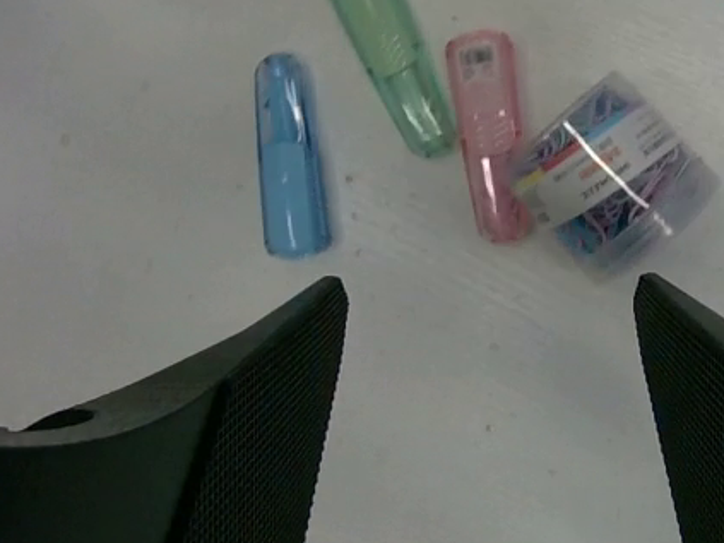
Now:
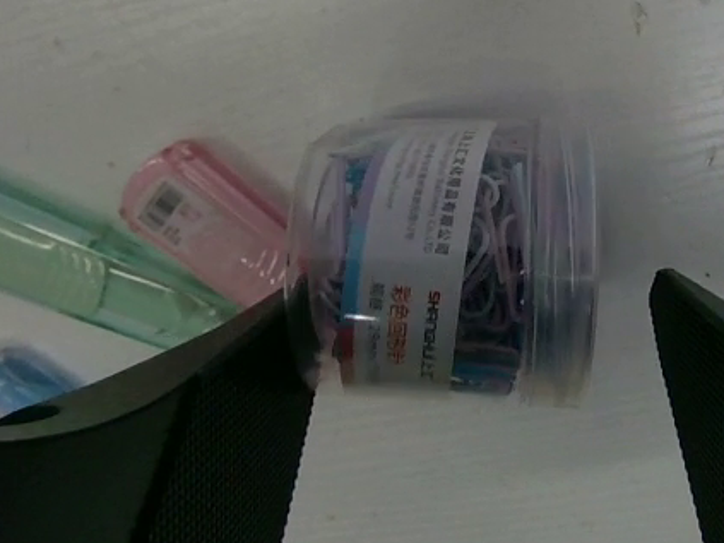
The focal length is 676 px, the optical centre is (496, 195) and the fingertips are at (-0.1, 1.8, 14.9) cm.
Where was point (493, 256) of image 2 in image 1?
[651, 180]
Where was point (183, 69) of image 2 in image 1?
[537, 5]
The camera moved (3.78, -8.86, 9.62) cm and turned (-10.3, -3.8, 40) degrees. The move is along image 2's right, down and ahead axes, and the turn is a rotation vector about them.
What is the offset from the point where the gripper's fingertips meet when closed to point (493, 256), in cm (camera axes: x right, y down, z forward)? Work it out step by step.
Match in image 1: (651, 180)
Lens distortion: small
Without the rotation = (651, 180) rotated by (10.3, 3.8, -40) degrees = (611, -53)
Disparity in y = -53 − 256 = -309 px
Pixels from centre = -53 − 195 = -248 px
Depth = (focal length × move down − pixels from centre × move ahead) / disparity = (676 × (-8.86) − (-248) × 9.62) / (-309) = (-5989.36 − (-2385.76)) / (-309) = -3603.6 / (-309) = 11.7 cm
Right of the camera = (x − centre x) × depth / focal length = (493 − 496) × 11.7 / 676 = -0.1 cm
Down from the camera = (y − centre y) × depth / focal length = (256 − 195) × 11.7 / 676 = 1.1 cm
From the fingertips = (right, down, depth) − fingertips = (-0.1, 1.1, 11.7) − (-0.1, 1.8, 14.9) = (0.0, -0.7, -3.2) cm
If I closed now, would that point be between the fingertips? no
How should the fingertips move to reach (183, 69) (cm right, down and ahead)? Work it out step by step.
Match in image 1: (537, 5)
Lens distortion: small
Without the rotation = (537, 5) rotated by (10.3, 3.8, -40) degrees = (399, -120)
Disparity in x = 399 − 183 = 216 px
Pixels from centre = 399 − 496 = -97 px
Depth = (focal length × move right − pixels from centre × move ahead) / disparity = (676 × 3.78 − (-97) × 9.62) / 216 = (2555.28 − (-933.14)) / 216 = 3488.42 / 216 = 16.2 cm
Right of the camera = (x − centre x) × depth / focal length = (183 − 496) × 16.2 / 676 = -7.5 cm
Down from the camera = (y − centre y) × depth / focal length = (69 − 195) × 16.2 / 676 = -3.0 cm
From the fingertips = (right, down, depth) − fingertips = (-7.5, -3.0, 16.2) − (-0.1, 1.8, 14.9) = (-7.4, -4.8, 1.3) cm
If I closed now, would that point be between the fingertips? no
